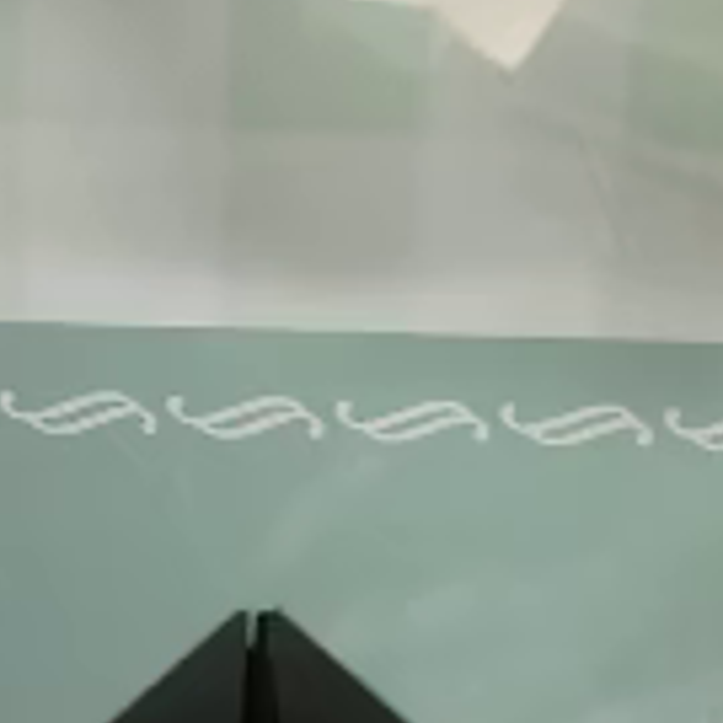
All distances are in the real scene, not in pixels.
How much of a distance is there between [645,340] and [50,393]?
0.13 meters

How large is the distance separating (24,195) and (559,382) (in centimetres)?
12.2

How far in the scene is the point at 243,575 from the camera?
0.912ft

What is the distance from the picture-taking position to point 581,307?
27.1 centimetres

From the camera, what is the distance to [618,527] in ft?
0.94

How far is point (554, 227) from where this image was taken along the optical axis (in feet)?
0.87

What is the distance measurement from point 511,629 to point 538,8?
0.14m

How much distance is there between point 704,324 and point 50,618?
160mm

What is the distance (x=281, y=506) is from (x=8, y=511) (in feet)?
0.20

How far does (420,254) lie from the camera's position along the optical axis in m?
0.26

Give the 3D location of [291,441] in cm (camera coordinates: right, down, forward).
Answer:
(-1.5, 1.8, 27.1)

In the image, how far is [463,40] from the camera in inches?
10.03

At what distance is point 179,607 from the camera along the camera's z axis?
27.8 cm

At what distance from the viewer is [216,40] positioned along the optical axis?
249 millimetres

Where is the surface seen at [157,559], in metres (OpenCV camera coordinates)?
(-0.046, 0.045, 0.275)

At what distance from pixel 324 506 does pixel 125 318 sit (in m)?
0.06

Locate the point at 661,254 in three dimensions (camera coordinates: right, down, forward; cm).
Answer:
(6.4, -2.3, 27.1)

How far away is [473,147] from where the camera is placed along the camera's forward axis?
26.0 cm
